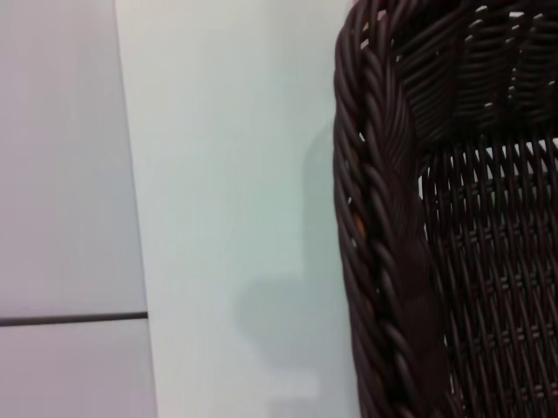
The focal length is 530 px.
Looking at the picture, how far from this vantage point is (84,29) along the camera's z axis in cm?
35.5
